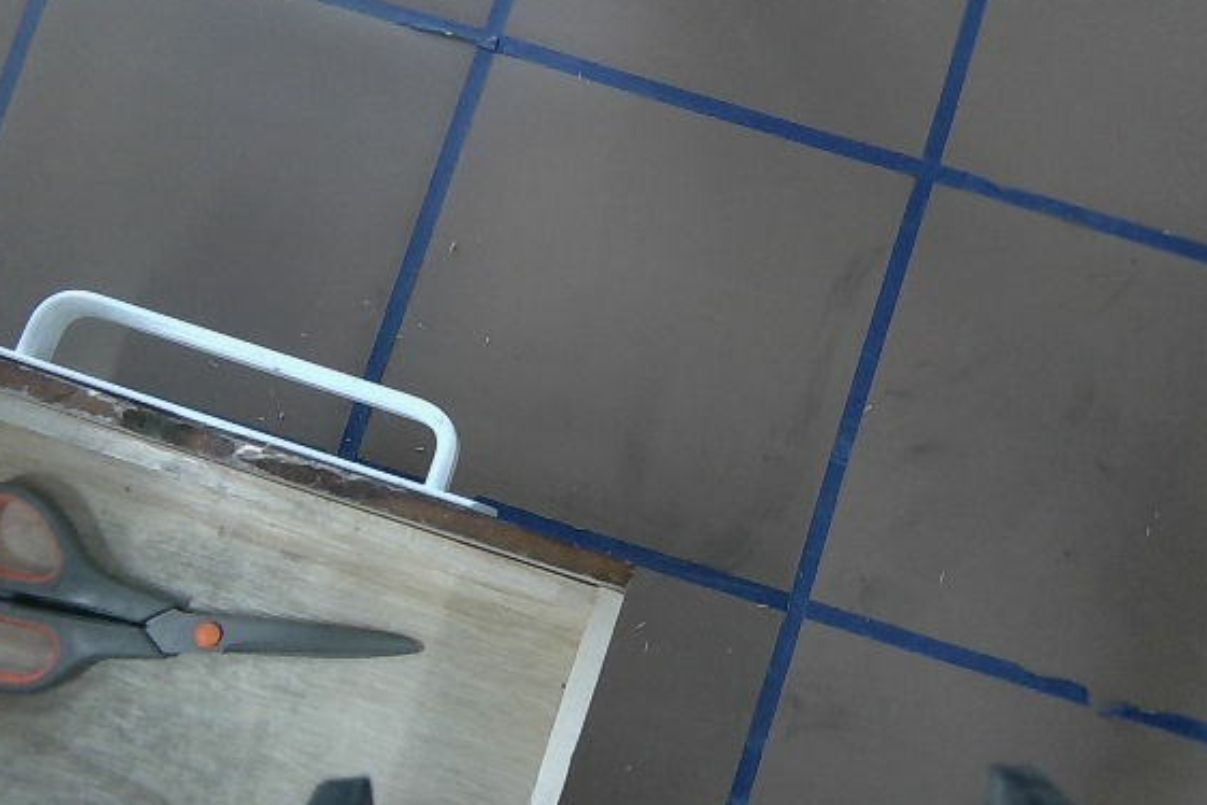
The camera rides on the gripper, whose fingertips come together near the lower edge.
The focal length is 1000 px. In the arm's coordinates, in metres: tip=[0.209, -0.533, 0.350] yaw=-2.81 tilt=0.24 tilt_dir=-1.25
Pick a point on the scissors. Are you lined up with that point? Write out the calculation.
Scissors: at (50, 614)
Spot straight below the gripper: (630, 642)
Gap right in the image ≈ -0.222 m
Gap up in the image ≈ 0.025 m
Image right, in the arm's axes = (cos(yaw), sin(yaw)) = (cos(-2.81), sin(-2.81)) = (-0.946, -0.326)
Image up, in the arm's axes = (-sin(yaw), cos(yaw)) = (0.326, -0.946)
Move = gap right * image right + gap up * image up = -0.222 * (-0.946, -0.326) + 0.025 * (0.326, -0.946) = (0.218, 0.049) m
Target = tip + move = (0.209, -0.533) + (0.218, 0.049) = (0.427, -0.484) m
Distance to move = sqrt(0.218^2 + 0.049^2) = 0.223 m
Lined up (within 0.02 m)? 0.223 >= 0.02, so no
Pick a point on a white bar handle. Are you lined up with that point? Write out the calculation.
White bar handle: at (69, 304)
Spot straight below the gripper: (630, 642)
Gap right in the image ≈ -0.206 m
Gap up in the image ≈ 0.139 m
Image right, in the arm's axes = (cos(yaw), sin(yaw)) = (cos(-2.81), sin(-2.81)) = (-0.946, -0.326)
Image up, in the arm's axes = (-sin(yaw), cos(yaw)) = (0.326, -0.946)
Move = gap right * image right + gap up * image up = -0.206 * (-0.946, -0.326) + 0.139 * (0.326, -0.946) = (0.240, -0.064) m
Target = tip + move = (0.209, -0.533) + (0.240, -0.064) = (0.449, -0.597) m
Distance to move = sqrt(0.240^2 + (-0.064)^2) = 0.248 m
Lined up (within 0.02 m)? 0.248 >= 0.02, so no
